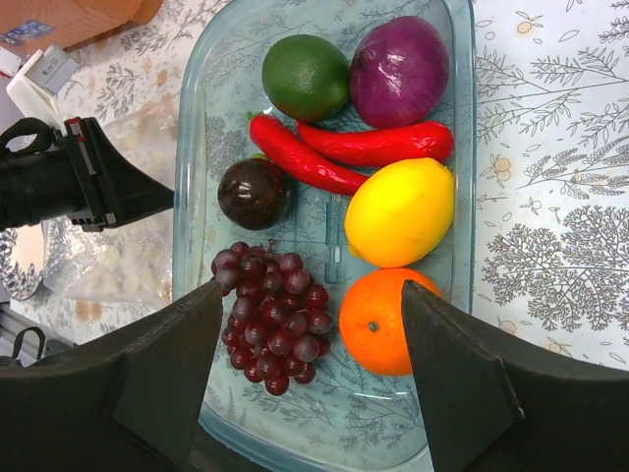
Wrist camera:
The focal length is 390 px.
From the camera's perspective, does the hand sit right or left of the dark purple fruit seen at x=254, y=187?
right
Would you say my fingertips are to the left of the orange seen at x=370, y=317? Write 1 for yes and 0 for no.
1
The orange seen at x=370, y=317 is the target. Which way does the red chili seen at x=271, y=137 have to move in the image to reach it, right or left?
right
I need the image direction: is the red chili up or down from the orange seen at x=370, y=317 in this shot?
up
